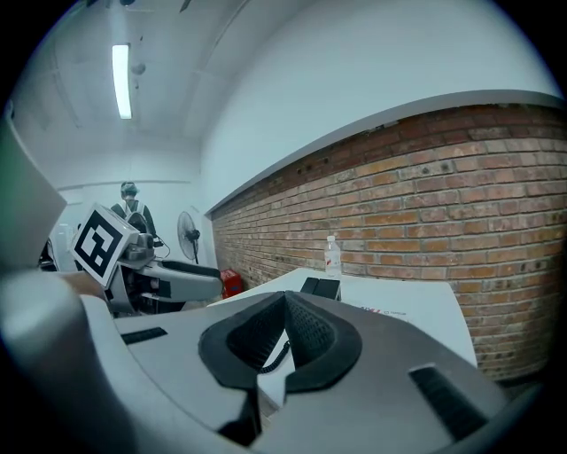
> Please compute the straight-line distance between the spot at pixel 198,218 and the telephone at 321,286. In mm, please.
2754
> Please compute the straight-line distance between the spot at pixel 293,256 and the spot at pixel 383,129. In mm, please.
896
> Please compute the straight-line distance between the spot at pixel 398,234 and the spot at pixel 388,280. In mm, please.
211
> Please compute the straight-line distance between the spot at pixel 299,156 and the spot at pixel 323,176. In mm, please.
180
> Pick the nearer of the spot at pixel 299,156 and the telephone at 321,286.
telephone at 321,286
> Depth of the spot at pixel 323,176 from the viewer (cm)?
71
